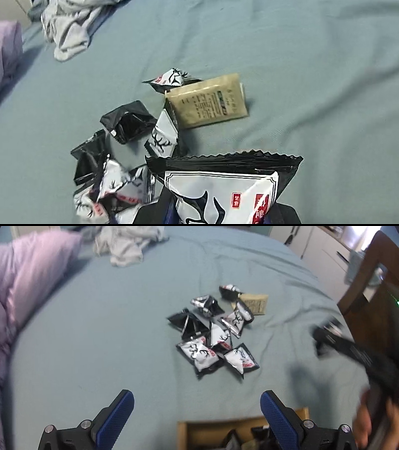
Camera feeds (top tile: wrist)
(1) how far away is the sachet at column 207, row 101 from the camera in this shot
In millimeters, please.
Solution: 258 mm
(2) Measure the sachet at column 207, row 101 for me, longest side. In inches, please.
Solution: 3.0 in
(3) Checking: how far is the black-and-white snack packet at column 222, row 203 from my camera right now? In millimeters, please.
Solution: 90 mm
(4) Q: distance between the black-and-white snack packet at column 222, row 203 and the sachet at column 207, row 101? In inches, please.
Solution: 6.9 in
